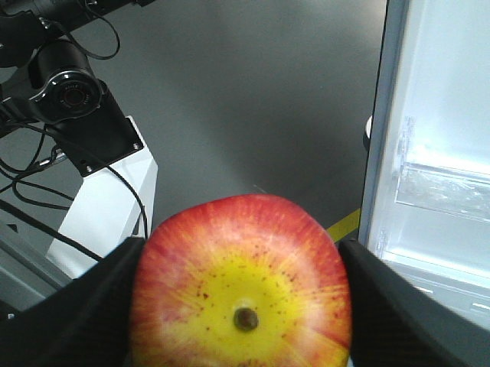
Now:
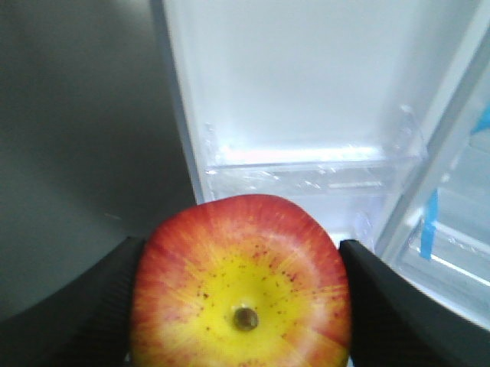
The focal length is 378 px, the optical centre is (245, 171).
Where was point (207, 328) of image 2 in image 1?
moved
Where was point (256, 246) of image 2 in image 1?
moved
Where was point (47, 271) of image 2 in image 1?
hidden
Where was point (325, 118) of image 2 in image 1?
out of view
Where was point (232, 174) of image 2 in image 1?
[424, 176]
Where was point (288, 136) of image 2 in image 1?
out of view
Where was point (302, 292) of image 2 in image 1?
moved
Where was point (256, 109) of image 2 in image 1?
[471, 112]
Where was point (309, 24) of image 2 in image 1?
out of view
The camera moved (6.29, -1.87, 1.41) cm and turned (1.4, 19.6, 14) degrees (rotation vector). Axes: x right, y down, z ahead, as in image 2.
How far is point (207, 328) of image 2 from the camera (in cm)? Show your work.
Same point in image 1: it moved, so can't triangulate
Depth ~ 9.6 cm
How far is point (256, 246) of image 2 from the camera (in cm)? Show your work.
Same point in image 1: it moved, so can't triangulate
Depth ~ 10.3 cm
